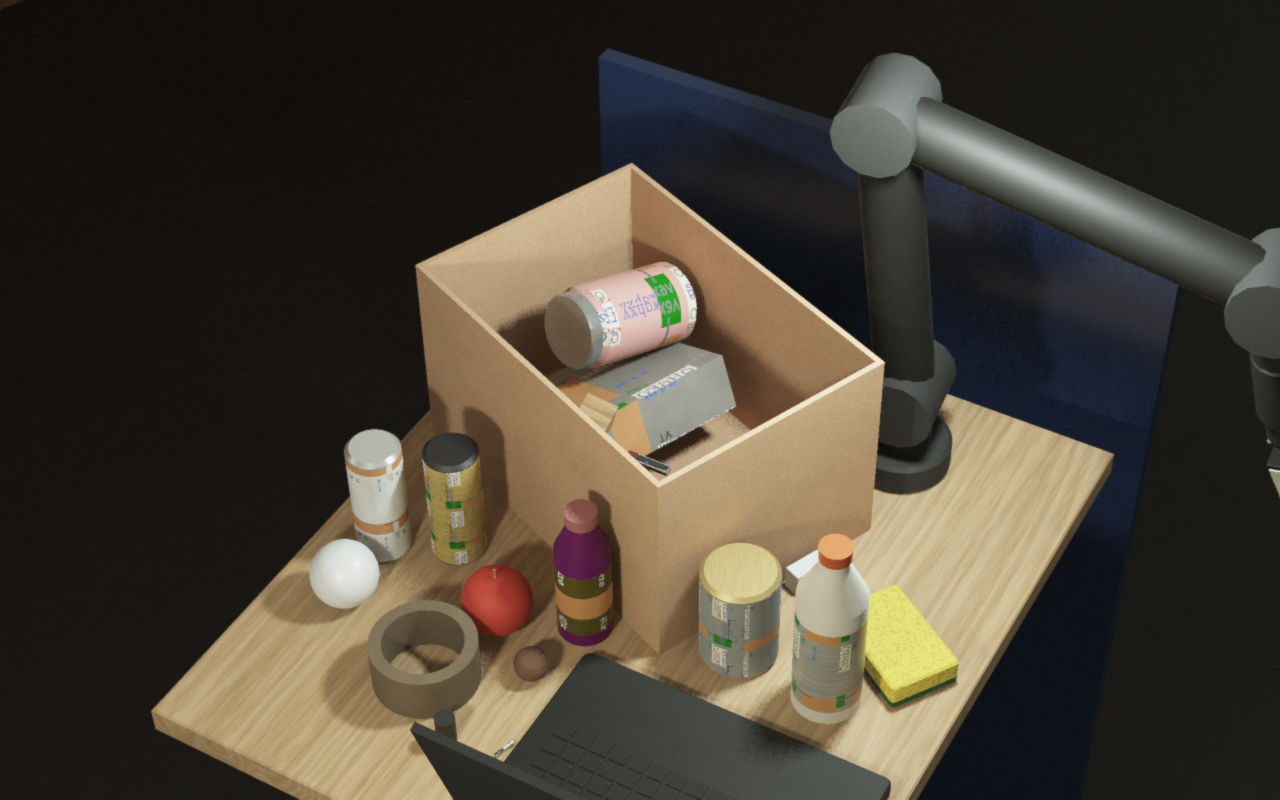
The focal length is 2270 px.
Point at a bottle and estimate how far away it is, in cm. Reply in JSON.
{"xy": [830, 635], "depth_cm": 195.3}
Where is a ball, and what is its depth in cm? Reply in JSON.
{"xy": [344, 573], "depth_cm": 209.9}
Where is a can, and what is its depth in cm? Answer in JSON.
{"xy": [454, 498], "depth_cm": 211.4}
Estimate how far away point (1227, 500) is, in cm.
347.2
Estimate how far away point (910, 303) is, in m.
2.110
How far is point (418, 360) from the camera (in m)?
3.729
